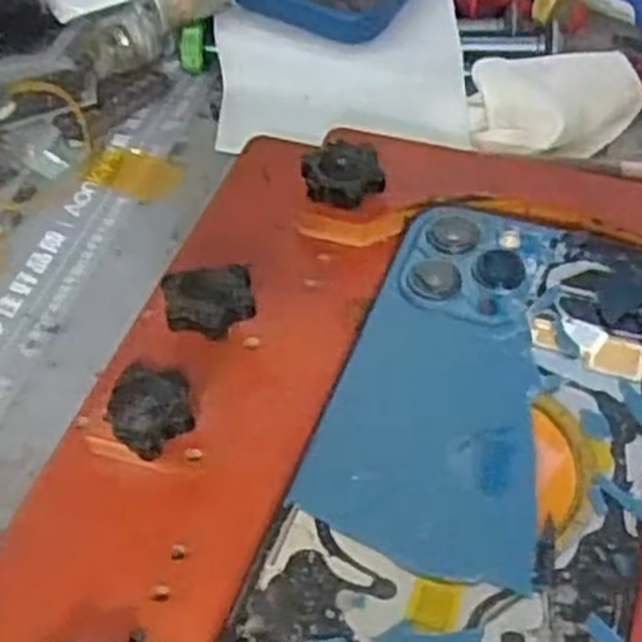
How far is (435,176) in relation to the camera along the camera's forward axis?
0.267 metres

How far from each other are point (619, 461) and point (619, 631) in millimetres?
40

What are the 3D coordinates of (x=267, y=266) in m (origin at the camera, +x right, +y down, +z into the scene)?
(-0.014, -0.015, 0.260)

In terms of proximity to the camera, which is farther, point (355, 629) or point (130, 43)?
point (130, 43)

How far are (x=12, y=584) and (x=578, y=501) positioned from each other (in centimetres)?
12.5

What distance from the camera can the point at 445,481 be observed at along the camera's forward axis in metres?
0.204

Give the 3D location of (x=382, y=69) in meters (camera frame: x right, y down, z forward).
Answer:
(0.022, -0.086, 0.315)

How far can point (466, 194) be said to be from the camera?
0.859ft

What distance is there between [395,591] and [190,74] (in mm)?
210

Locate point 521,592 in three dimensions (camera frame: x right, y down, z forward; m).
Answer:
(0.042, 0.057, 0.185)

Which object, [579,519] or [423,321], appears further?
[423,321]

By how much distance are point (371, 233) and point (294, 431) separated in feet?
0.220

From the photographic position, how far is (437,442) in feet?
0.692

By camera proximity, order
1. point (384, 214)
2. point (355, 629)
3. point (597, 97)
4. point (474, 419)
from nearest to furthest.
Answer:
point (355, 629), point (474, 419), point (384, 214), point (597, 97)

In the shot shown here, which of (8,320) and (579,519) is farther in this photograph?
(8,320)

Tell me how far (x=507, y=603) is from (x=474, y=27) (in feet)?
0.716

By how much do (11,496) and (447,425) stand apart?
0.358 ft

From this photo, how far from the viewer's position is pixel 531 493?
0.200m

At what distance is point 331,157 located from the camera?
0.254m

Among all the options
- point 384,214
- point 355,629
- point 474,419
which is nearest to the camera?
point 355,629

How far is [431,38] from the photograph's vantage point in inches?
12.53

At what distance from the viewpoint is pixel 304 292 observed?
0.253m

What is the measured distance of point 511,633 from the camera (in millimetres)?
180
